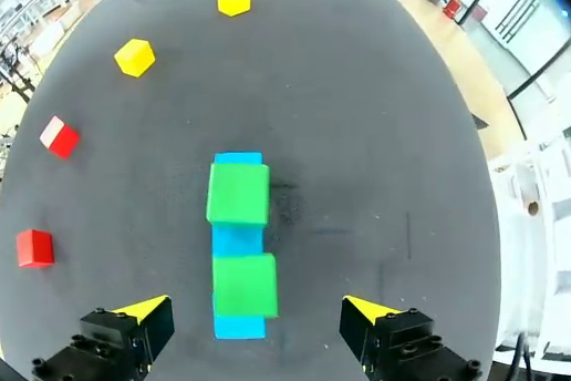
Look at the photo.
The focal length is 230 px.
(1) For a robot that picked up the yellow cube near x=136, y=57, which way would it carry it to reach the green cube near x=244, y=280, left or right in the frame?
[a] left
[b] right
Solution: [b] right
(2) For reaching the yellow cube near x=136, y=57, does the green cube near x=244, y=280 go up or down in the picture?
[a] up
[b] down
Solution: [a] up
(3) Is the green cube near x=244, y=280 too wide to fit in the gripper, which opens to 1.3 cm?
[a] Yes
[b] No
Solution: [a] Yes
